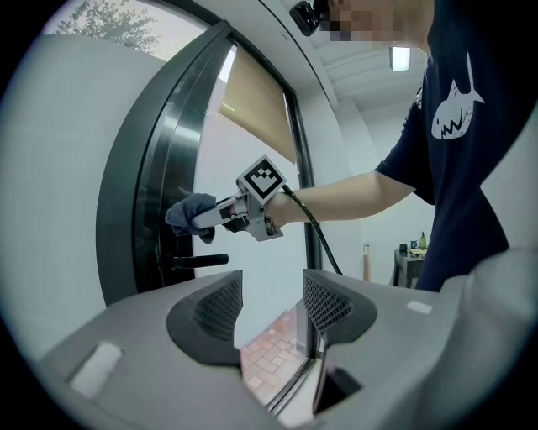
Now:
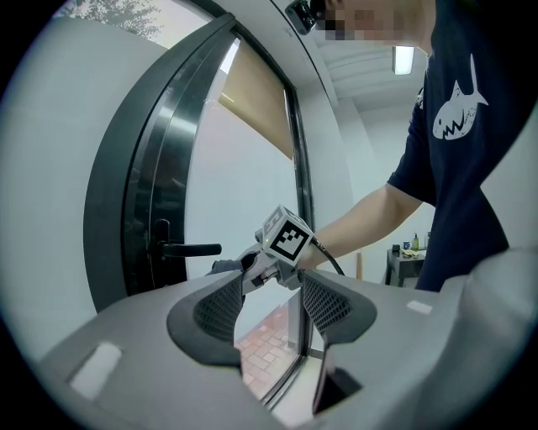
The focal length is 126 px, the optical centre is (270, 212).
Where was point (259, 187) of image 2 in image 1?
hidden
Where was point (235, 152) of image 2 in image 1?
[238, 161]
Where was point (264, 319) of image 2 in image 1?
[272, 323]
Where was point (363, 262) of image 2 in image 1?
[370, 264]
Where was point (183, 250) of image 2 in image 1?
[192, 262]
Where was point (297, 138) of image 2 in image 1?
[299, 141]
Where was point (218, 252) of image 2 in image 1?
[226, 261]
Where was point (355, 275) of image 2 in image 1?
[362, 276]
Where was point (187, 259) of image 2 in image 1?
[196, 270]
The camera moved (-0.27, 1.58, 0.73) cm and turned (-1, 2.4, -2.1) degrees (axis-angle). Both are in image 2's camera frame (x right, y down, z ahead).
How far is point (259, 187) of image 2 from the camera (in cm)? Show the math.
Match in image 1: hidden, so can't triangulate
Estimated depth ≈ 50.1 cm
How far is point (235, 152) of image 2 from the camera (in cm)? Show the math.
Match in image 1: (238, 161)
Lens distortion: small
Corrected for the turn = (238, 161) rotated by (1, -2.4, 2.1) degrees = (234, 157)
Parallax in y = 157 − 152 = 5 px, too small to triangulate
Estimated depth ≈ 40.8 cm
